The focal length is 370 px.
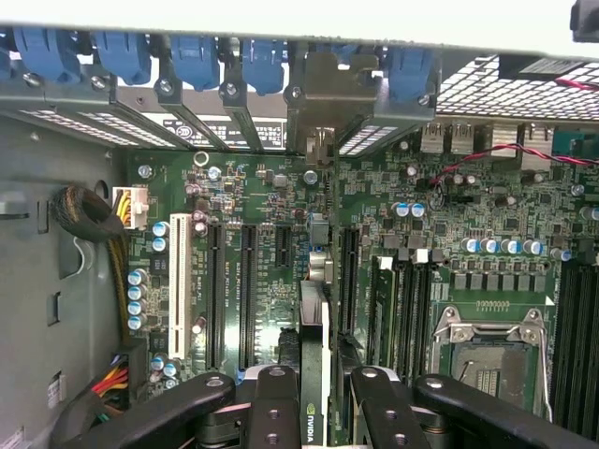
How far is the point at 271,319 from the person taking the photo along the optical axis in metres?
0.231

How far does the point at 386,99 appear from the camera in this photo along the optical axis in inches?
4.59

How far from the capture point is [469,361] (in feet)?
0.776

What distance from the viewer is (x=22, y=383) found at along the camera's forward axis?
5.86 inches

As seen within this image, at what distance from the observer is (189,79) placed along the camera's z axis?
0.105m

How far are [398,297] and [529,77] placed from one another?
15.6 centimetres

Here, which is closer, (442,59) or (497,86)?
(442,59)

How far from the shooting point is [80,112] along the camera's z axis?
126mm

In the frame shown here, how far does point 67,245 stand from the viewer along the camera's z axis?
176 millimetres

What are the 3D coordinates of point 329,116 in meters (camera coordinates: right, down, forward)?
(0.011, -0.038, 0.126)

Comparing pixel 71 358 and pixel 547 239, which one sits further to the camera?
pixel 547 239

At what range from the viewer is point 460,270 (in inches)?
9.18

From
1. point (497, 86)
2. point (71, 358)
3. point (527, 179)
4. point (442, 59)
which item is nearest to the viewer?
point (442, 59)

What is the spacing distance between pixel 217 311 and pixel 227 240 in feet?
0.145

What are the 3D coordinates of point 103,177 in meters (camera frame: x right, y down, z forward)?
(-0.110, -0.029, 0.205)

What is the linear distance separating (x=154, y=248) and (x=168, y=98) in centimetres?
12.6

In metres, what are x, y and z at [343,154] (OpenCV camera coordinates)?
(0.026, -0.043, 0.212)

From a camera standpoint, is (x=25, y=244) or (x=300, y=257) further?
(x=300, y=257)

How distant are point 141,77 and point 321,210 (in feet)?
0.454

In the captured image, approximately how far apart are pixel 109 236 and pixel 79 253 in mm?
25

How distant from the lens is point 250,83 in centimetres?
10.7

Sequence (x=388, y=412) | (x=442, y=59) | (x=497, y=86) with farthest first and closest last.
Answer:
(x=497, y=86), (x=442, y=59), (x=388, y=412)

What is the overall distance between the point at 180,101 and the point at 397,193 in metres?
0.151
